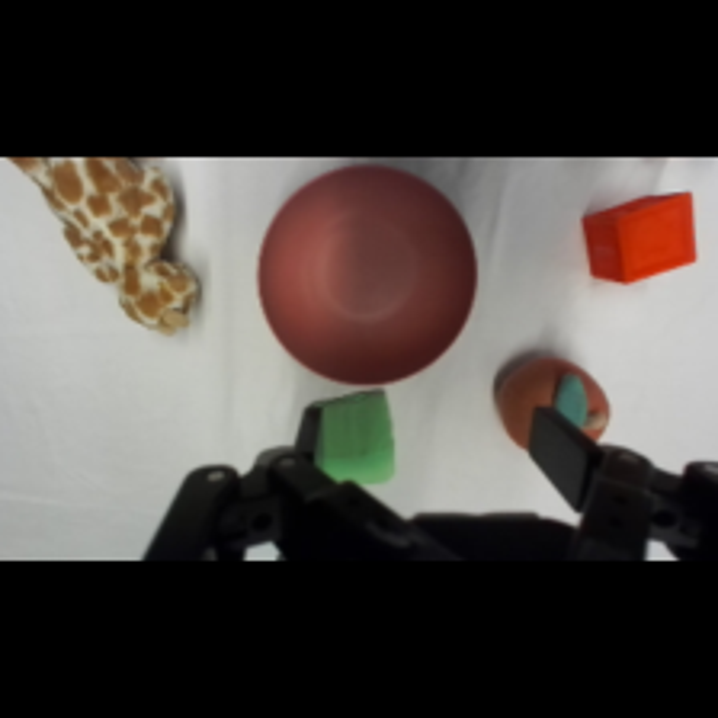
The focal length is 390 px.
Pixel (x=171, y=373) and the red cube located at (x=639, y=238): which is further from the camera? pixel (x=171, y=373)
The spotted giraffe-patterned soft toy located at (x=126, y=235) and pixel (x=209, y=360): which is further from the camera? pixel (x=209, y=360)
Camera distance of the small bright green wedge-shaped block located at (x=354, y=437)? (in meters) approx. 0.390m
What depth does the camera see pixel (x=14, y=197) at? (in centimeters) approx. 34.5cm
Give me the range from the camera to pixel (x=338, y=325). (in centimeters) approx. 37.7cm
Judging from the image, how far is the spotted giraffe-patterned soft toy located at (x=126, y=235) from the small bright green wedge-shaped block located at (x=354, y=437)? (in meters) approx. 0.266m
